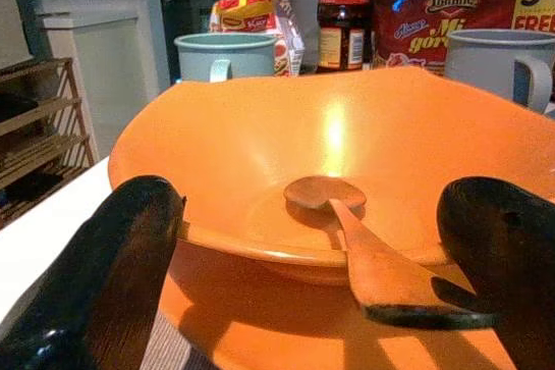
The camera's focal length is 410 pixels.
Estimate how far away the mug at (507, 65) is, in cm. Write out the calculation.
Physical size ≈ 7.9 cm
Edges: (447, 54), (551, 73)
Size in the image = √((551 − 447)² + (73 − 54)²) = 106 px
Depth = focal length × physical size / size in the image = 410 × 7.9 / 106 = 30.6 cm
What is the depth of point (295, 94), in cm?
24.8
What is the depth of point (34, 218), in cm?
23.1
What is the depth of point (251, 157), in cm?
22.7
